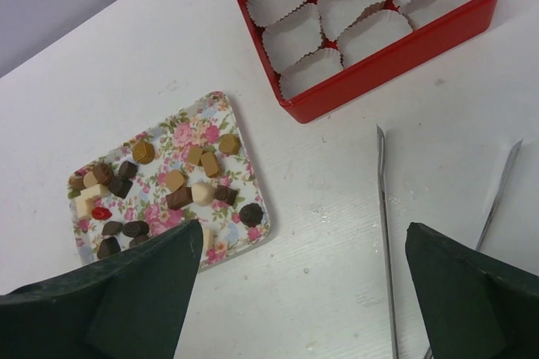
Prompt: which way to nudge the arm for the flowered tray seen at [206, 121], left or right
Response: left

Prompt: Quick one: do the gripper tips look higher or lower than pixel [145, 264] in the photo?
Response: higher

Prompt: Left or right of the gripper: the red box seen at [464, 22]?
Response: right

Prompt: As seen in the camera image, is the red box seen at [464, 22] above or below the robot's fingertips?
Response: above

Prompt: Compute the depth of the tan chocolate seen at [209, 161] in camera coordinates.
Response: about 43.4 cm

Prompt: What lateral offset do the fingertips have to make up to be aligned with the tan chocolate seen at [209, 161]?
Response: left: 12.5 cm

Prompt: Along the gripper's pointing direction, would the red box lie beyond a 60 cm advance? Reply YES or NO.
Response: NO

